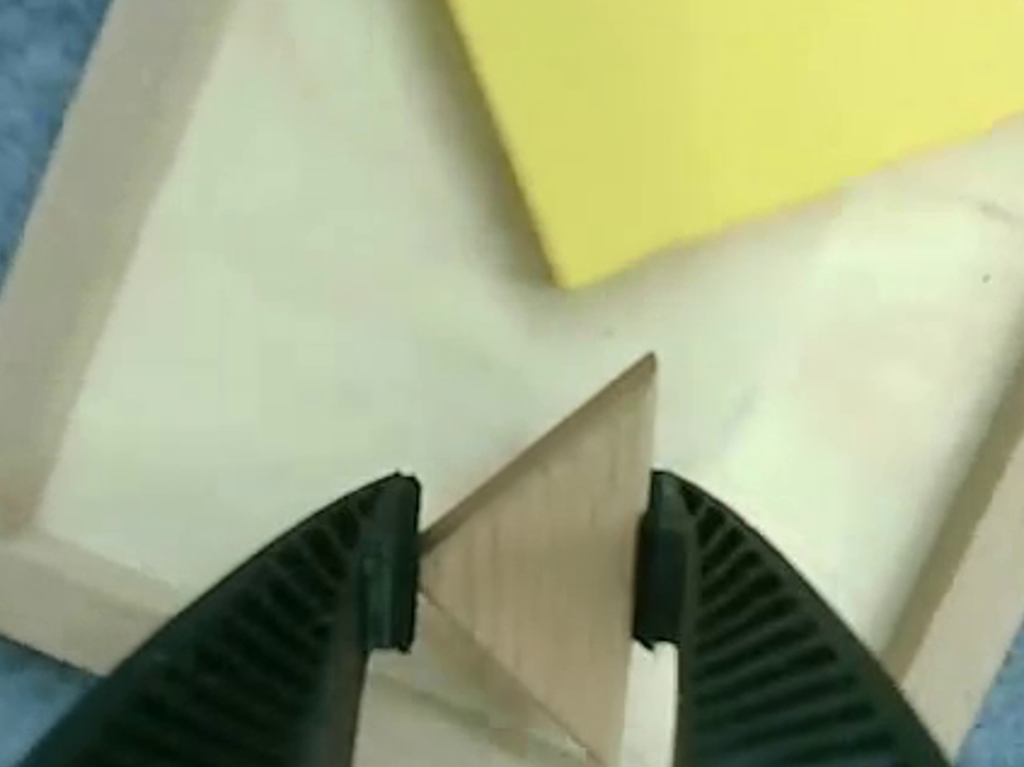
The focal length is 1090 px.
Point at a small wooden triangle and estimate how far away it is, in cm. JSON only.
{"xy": [528, 562], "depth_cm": 11.2}
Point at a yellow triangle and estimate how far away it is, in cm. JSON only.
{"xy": [700, 47], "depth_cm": 11.7}
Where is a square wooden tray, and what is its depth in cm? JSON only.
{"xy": [277, 296], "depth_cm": 12.9}
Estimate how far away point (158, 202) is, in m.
0.128
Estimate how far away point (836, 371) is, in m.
0.128
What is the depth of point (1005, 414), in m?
0.126
